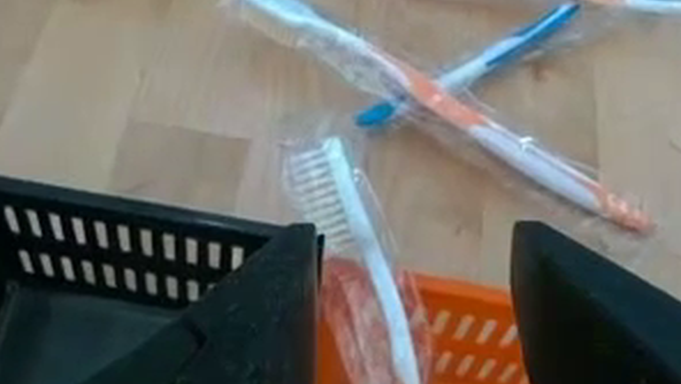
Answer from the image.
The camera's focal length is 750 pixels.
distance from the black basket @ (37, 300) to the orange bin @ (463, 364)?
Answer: 14.1 centimetres.
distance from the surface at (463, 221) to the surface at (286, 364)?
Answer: 20.9 centimetres.
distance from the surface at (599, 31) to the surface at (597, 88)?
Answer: 3.2 centimetres.
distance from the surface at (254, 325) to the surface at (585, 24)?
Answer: 29.8 centimetres.
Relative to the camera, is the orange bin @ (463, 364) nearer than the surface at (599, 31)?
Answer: Yep.
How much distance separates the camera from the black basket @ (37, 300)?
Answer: 25.1 centimetres.
